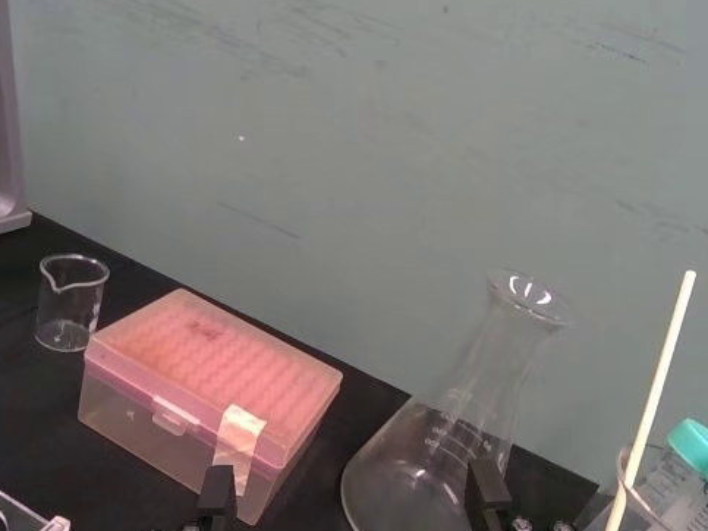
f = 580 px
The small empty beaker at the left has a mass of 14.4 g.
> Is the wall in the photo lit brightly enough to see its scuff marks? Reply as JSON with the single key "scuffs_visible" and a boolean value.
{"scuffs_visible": true}
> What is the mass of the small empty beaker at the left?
The small beaker has a mass of 14.4 g.
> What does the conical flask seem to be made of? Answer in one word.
Glass
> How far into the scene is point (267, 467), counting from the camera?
About 261 millimetres from the camera.
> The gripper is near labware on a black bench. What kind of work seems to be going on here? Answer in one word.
Labwork
